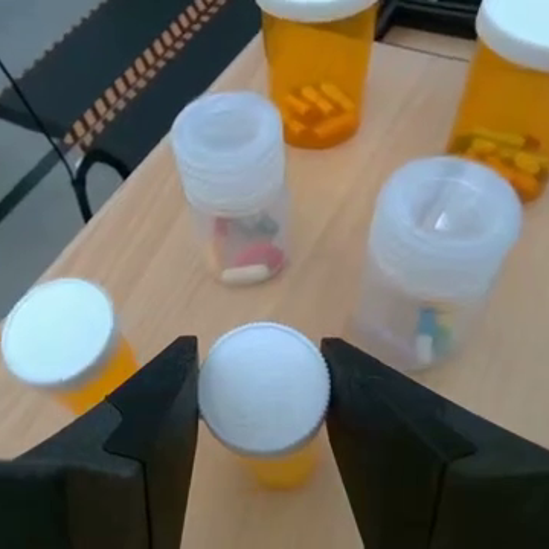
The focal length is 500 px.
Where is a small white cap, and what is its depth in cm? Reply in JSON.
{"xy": [61, 325], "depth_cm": 10.9}
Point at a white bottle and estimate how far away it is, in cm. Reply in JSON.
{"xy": [447, 208], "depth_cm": 11.3}
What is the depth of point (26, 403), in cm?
16.6
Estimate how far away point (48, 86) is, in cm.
192.2
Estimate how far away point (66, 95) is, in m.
1.874
